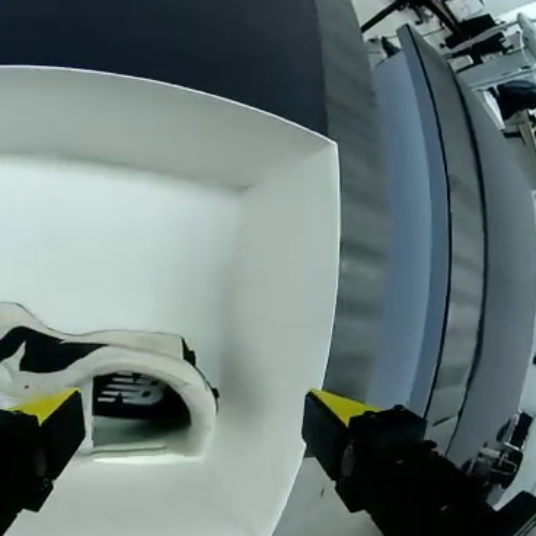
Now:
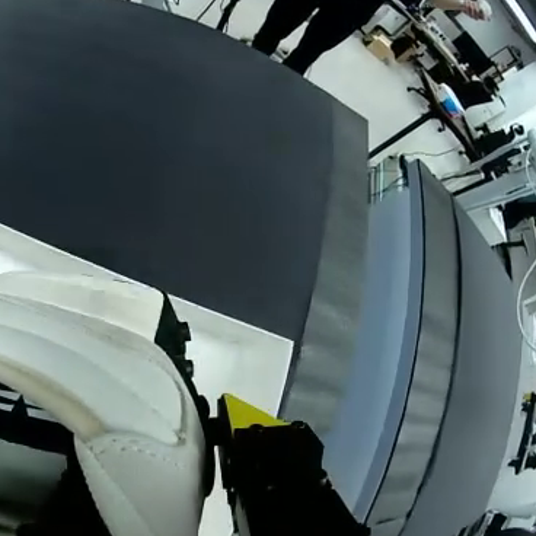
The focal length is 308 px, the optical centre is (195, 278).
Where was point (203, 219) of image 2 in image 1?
[173, 55]
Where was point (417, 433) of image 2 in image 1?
[463, 315]
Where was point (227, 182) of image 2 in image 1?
[198, 20]
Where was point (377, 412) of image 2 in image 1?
[418, 293]
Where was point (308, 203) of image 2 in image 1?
[300, 42]
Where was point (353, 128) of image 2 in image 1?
out of view
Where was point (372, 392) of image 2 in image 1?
[408, 270]
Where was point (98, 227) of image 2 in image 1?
hidden
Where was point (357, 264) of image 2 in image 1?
[372, 110]
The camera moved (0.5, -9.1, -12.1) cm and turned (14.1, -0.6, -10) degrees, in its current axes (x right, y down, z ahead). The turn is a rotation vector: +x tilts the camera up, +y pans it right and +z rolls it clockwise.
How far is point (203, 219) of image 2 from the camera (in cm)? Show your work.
Same point in image 1: (173, 55)
Lens distortion: too large to triangulate
Estimated depth ~ 46.8 cm
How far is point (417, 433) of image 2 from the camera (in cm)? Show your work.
Same point in image 1: (463, 315)
Lens distortion: too large to triangulate
Estimated depth ~ 55.4 cm
